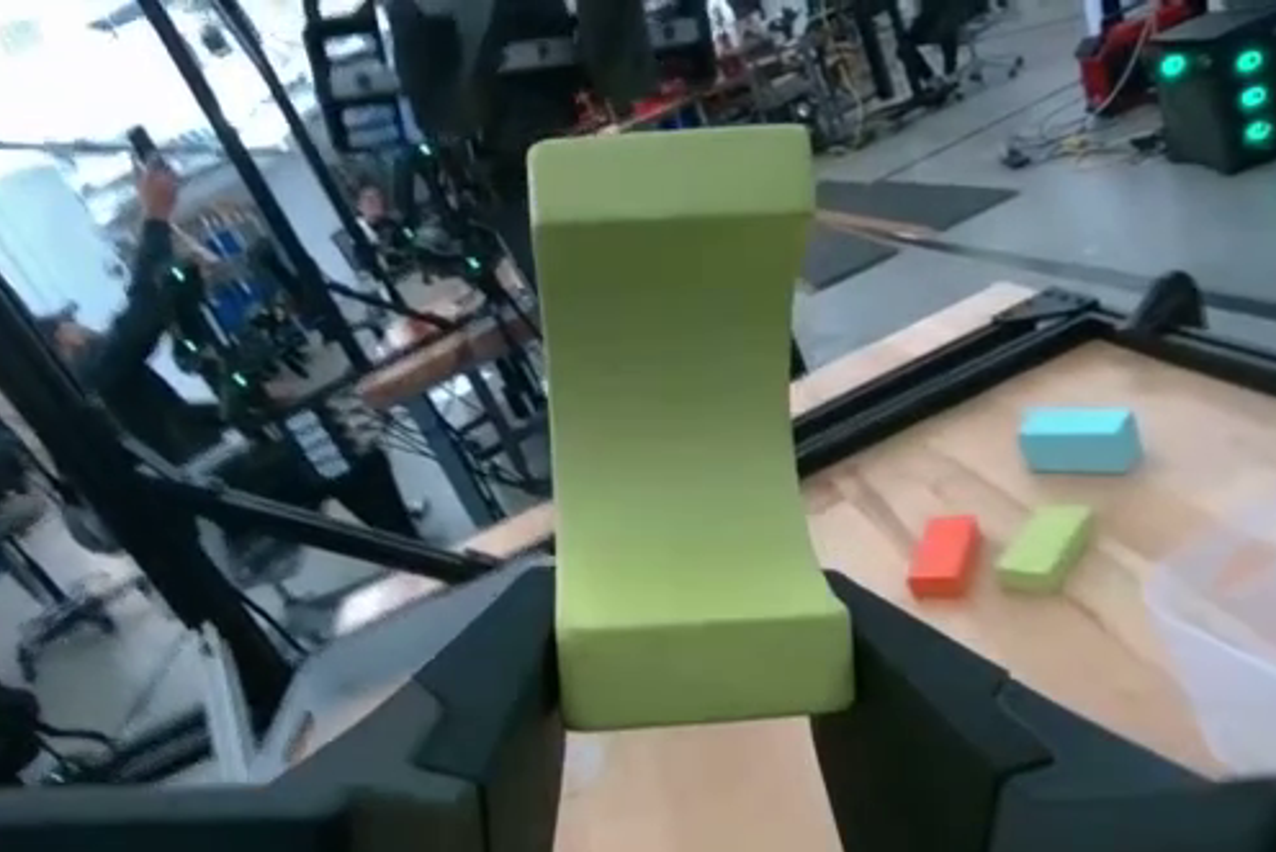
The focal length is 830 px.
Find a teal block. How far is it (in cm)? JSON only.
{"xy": [1074, 438], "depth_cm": 50.3}
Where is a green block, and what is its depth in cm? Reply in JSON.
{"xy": [703, 619], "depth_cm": 8.4}
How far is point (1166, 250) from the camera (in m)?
2.660
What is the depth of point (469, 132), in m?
0.378
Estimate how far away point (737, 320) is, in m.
0.095
